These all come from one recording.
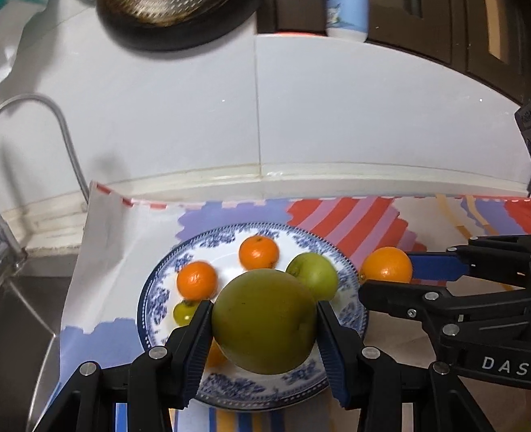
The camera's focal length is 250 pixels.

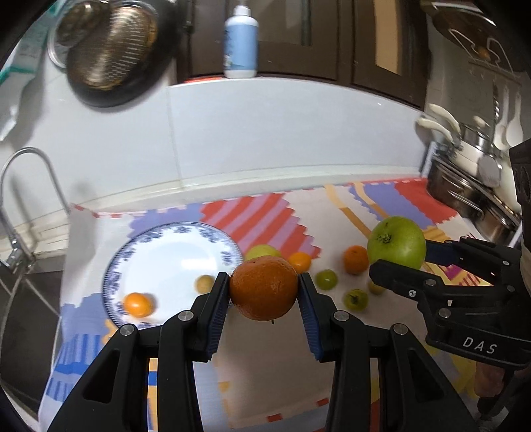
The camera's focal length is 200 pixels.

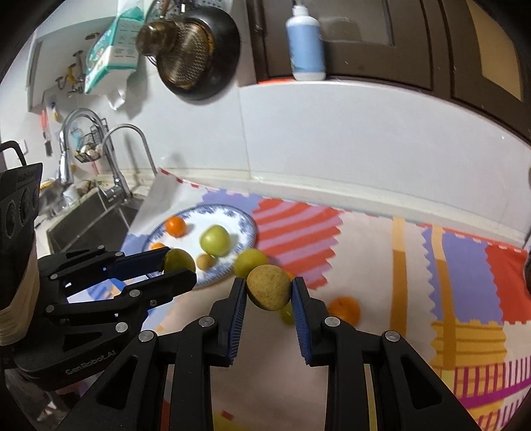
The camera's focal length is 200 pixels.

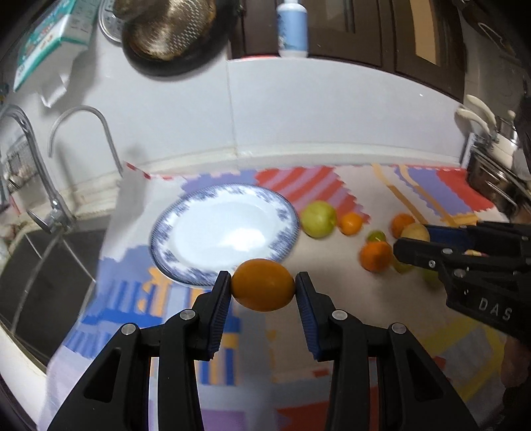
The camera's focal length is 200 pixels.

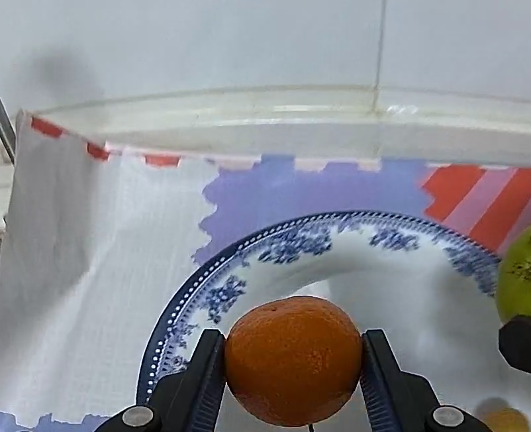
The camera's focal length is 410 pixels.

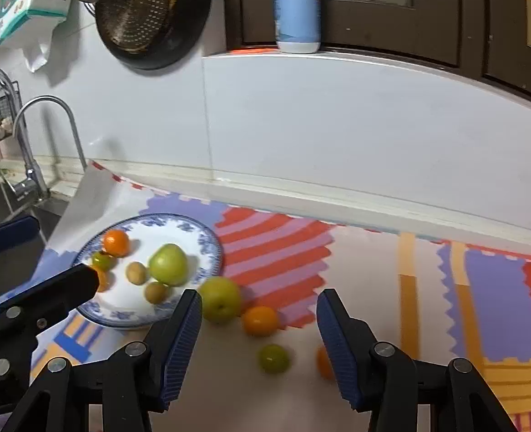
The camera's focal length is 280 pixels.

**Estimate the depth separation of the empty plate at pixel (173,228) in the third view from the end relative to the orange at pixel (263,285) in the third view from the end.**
Depth difference is 18.7 centimetres.

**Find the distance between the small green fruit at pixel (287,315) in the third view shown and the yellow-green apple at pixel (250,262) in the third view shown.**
Best guess: 8.0 centimetres.

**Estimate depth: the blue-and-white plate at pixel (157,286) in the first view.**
22.7 centimetres, roughly.

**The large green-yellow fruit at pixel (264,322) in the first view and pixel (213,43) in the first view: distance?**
It's about 31.1 centimetres.

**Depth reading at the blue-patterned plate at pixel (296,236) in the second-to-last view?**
It's 23.7 centimetres away.

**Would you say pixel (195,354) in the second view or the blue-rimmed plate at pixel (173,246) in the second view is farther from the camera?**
My answer is the blue-rimmed plate at pixel (173,246) in the second view.

